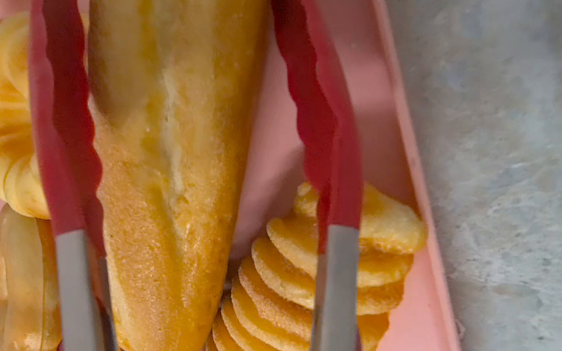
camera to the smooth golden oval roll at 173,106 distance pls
13.5 centimetres
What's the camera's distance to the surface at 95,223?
8.8 centimetres
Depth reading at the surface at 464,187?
15.3 centimetres
